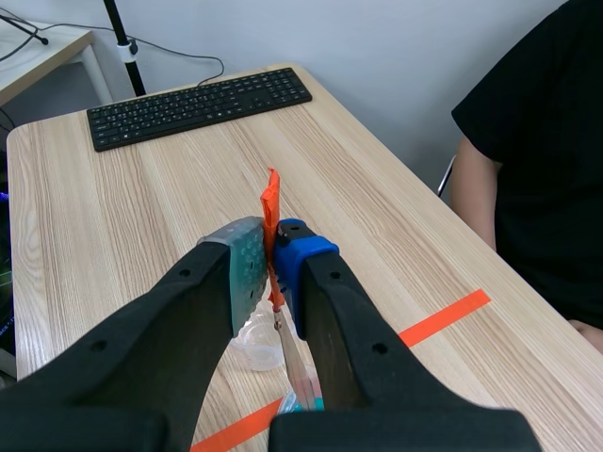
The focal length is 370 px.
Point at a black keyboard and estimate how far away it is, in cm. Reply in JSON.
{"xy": [154, 117], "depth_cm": 69.3}
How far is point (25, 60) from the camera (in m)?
0.836
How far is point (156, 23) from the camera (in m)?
0.873
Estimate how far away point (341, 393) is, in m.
0.071
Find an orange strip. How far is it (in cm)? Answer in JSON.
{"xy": [256, 423], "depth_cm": 38.2}
